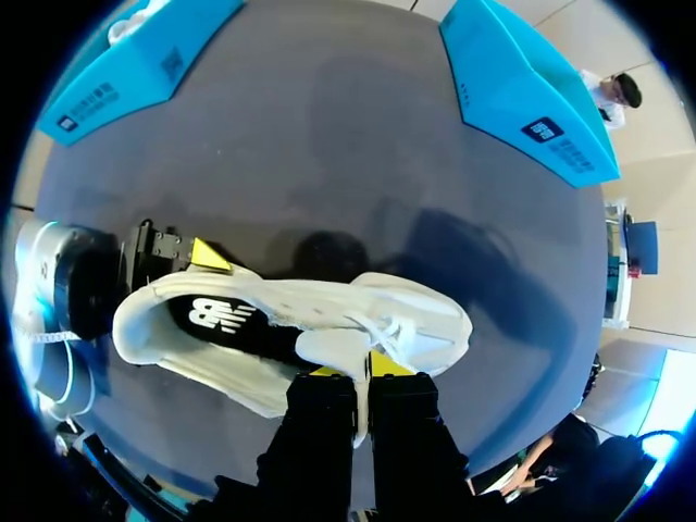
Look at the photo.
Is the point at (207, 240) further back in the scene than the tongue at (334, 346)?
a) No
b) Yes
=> b) Yes
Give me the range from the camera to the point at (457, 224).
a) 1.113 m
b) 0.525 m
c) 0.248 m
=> c) 0.248 m
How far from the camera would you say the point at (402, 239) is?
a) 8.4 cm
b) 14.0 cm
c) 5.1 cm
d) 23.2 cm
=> d) 23.2 cm
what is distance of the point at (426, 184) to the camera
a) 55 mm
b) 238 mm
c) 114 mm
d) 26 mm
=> b) 238 mm
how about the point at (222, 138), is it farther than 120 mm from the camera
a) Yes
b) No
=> a) Yes
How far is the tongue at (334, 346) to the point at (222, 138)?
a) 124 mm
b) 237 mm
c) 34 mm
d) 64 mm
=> b) 237 mm
